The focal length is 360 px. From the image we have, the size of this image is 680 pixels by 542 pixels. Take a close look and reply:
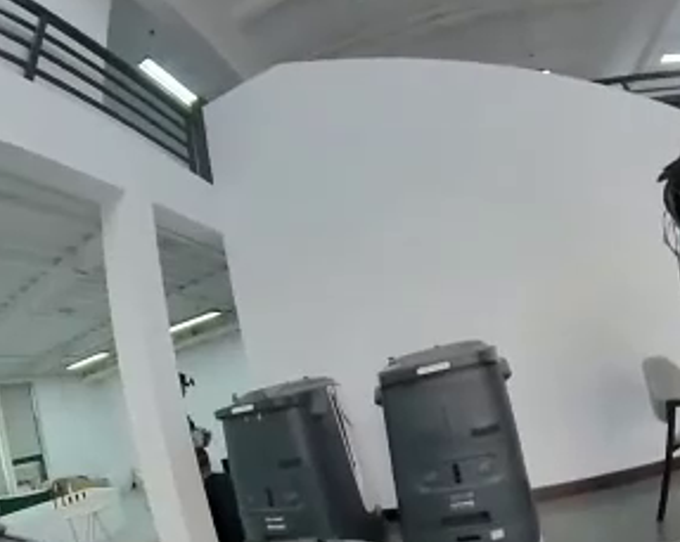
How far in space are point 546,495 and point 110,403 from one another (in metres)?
5.92

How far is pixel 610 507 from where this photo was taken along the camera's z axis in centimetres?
134.9

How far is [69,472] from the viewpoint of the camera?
3768 millimetres

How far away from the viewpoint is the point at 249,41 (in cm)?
466.5

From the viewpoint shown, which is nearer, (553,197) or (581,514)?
(581,514)

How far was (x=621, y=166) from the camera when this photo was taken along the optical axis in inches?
76.08

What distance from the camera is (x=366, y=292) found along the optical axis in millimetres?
2224

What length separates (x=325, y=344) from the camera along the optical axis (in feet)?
7.32

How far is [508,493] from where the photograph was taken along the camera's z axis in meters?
1.14

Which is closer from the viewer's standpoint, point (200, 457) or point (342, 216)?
point (200, 457)

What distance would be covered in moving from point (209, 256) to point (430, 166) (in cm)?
206.0

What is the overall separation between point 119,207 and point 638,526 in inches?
121.35

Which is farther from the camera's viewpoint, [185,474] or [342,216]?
[342,216]

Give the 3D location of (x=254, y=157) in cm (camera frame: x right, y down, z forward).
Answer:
(-62.3, -86.0, 266.6)

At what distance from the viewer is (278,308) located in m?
2.37

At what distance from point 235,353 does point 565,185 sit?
400.1 centimetres

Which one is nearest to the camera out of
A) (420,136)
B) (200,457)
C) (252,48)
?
(200,457)

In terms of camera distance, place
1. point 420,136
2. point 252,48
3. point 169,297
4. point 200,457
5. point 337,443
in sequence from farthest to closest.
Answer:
point 252,48 → point 169,297 → point 420,136 → point 200,457 → point 337,443

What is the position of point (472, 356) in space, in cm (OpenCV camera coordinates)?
(51.8, 31.5, 131.3)

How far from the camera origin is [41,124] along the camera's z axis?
4.650 feet

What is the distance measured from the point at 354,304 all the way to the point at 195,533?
1.58 metres

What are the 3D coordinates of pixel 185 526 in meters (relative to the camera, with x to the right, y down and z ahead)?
(-0.743, 1.178, 1.320)

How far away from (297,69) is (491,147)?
5.093ft
